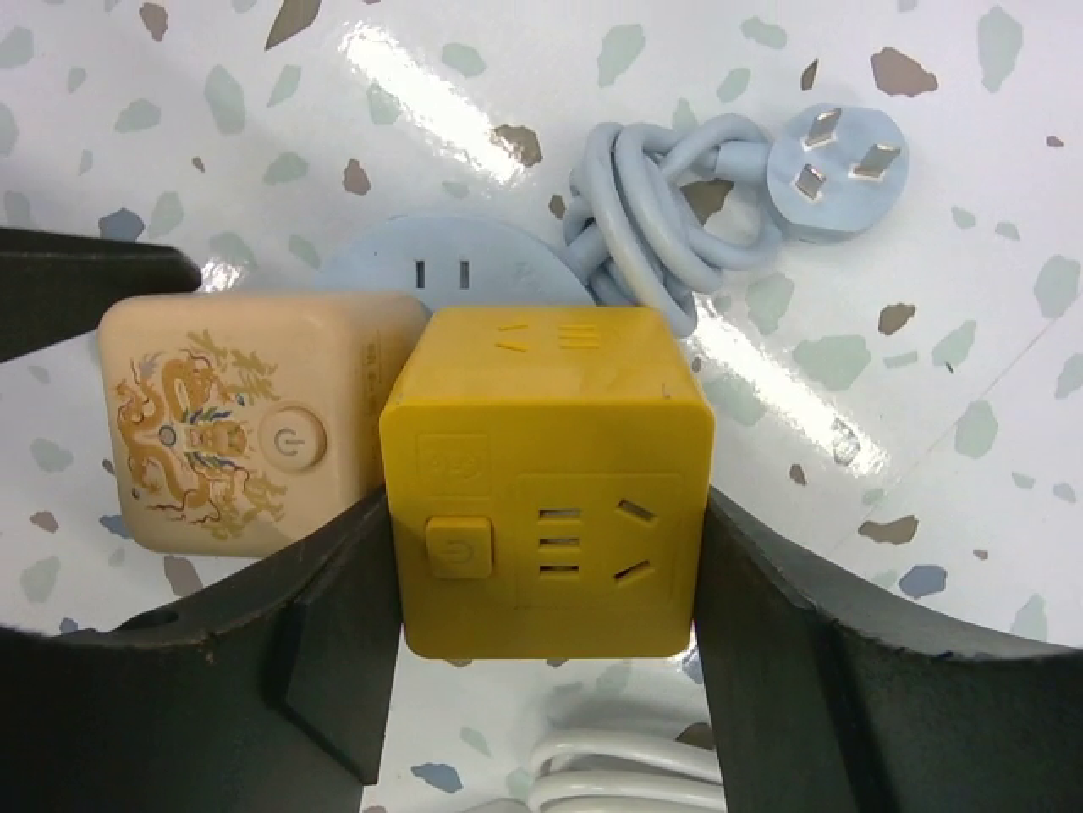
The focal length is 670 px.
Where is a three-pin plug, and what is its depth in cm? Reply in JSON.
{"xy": [840, 160], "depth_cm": 19.2}
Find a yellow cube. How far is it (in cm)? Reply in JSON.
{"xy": [547, 432], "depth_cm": 11.7}
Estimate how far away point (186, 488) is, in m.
0.137
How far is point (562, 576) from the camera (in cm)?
12.7
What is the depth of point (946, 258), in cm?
20.6
